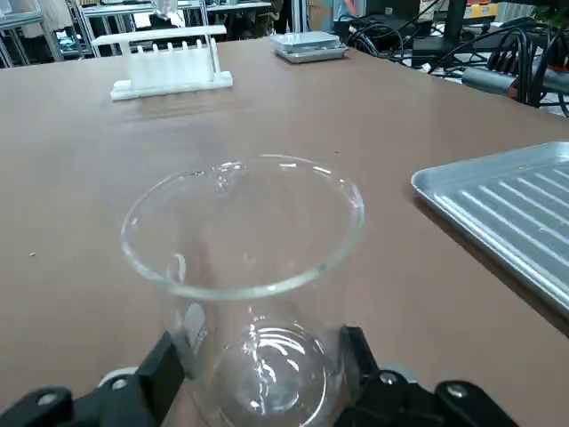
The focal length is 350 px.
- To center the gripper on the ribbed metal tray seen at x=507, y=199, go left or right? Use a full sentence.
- Relative to my fingers, the ribbed metal tray is on my right.
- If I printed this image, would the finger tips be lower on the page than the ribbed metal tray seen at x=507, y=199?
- Yes.
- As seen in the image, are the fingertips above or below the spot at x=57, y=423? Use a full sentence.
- The fingertips appear above the spot at x=57, y=423 in the image.
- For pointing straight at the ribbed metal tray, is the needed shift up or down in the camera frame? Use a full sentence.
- In the gripper's camera frame, the direction toward the ribbed metal tray is up.
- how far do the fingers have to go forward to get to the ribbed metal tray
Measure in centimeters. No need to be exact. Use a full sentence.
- Looking down the gripper's axis, the fingertips are behind the ribbed metal tray by 13 centimeters.
